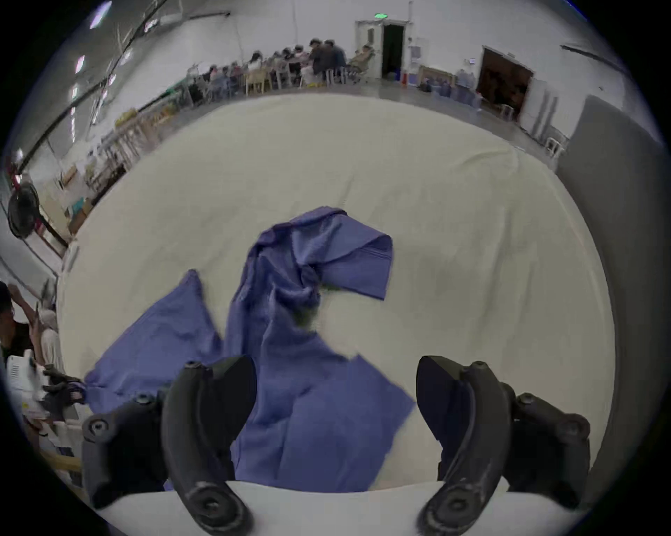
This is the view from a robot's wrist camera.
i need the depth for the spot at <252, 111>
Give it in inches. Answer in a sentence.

The distance between the lens and the spot at <252, 111> is 25.1 in.

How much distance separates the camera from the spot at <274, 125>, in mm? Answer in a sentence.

The spot at <274, 125> is at a depth of 485 mm.

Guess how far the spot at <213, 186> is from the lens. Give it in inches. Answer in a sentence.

The spot at <213, 186> has a depth from the camera of 12.9 in.

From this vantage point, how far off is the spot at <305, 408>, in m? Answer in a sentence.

Looking through the camera, the spot at <305, 408> is about 0.146 m away.

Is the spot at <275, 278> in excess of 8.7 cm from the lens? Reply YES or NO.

YES

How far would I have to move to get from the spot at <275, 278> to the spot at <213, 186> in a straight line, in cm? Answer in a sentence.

Between the spot at <275, 278> and the spot at <213, 186>, the distance is 27.7 cm.

